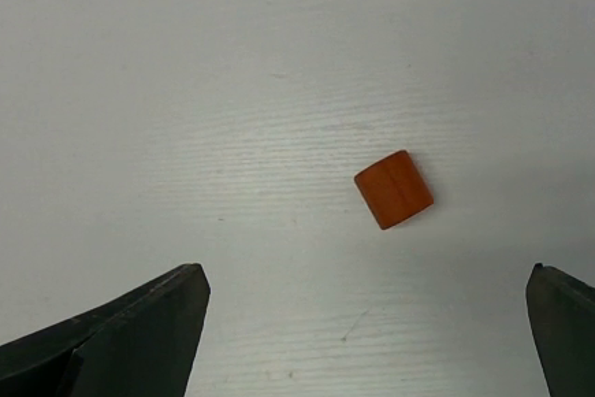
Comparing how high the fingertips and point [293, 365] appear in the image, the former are higher.
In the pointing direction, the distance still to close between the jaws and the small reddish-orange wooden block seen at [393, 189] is 84 millimetres.
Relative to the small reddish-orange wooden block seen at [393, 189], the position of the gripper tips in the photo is lower.
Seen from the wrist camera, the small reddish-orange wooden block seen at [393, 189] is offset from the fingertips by 13 millimetres to the right.
